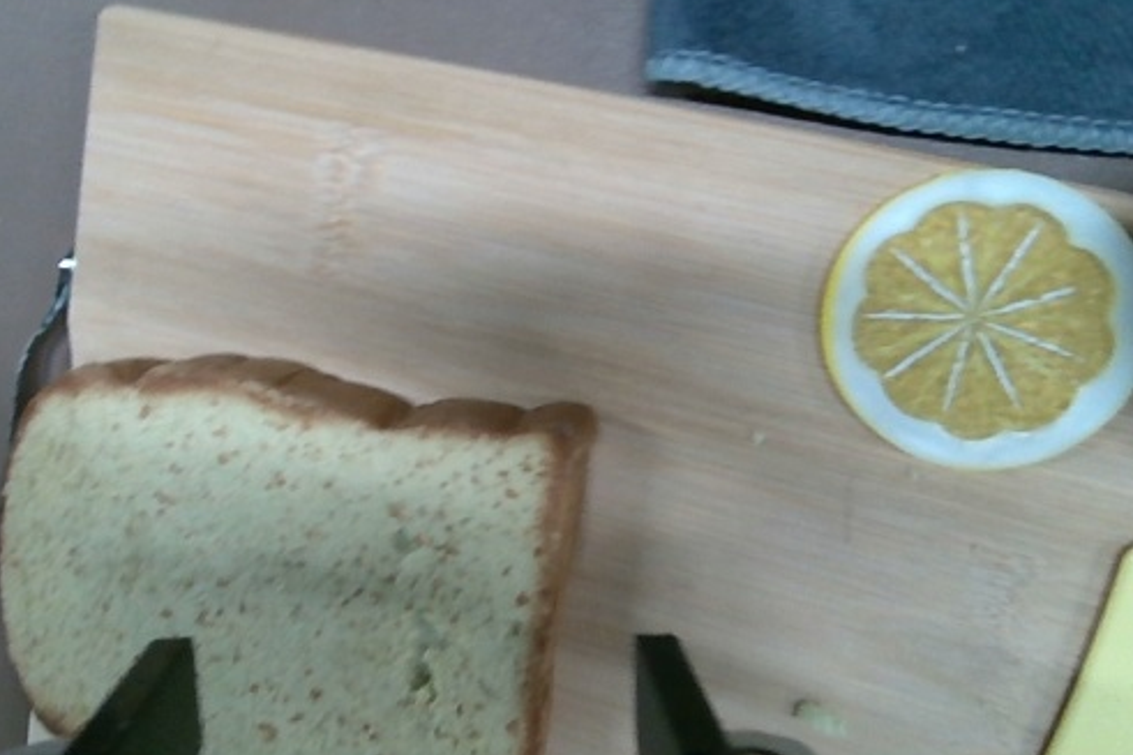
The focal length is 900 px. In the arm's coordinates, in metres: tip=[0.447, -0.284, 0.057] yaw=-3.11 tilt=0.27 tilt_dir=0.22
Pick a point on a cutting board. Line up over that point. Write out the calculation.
Cutting board: pixel (428, 229)
Where the gripper would land: (465, 583)
Error right in the image ≈ -0.013 m
Error up in the image ≈ 0.076 m
Image right, in the arm's axes = (cos(yaw), sin(yaw)) = (cos(-3.11), sin(-3.11)) = (-1.000, -0.032)
Image up, in the arm's axes = (-sin(yaw), cos(yaw)) = (0.032, -1.000)
Move = error right · image right + error up · image up = -0.013 · (-1.000, -0.032) + 0.076 · (0.032, -1.000) = (0.015, -0.076) m
Goal = tip + move = (0.447, -0.284) + (0.015, -0.076) = (0.462, -0.360) m
Distance to move = √(0.015² + (-0.076)²) = 0.077 m
Lined up before moving (within 0.02 m)? 0.077 ≥ 0.02, so no
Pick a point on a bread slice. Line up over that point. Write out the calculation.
Bread slice: pixel (356, 550)
Where the gripper would land: (465, 583)
Error right in the image ≈ -0.026 m
Error up in the image ≈ 0.006 m
Image right, in the arm's axes = (cos(yaw), sin(yaw)) = (cos(-3.11), sin(-3.11)) = (-1.000, -0.032)
Image up, in the arm's axes = (-sin(yaw), cos(yaw)) = (0.032, -1.000)
Move = error right · image right + error up · image up = -0.026 · (-1.000, -0.032) + 0.006 · (0.032, -1.000) = (0.026, -0.005) m
Goal = tip + move = (0.447, -0.284) + (0.026, -0.005) = (0.473, -0.289) m
Distance to move = √(0.026² + (-0.005)²) = 0.026 m
Lined up before moving (within 0.02 m)? 0.026 ≥ 0.02, so no
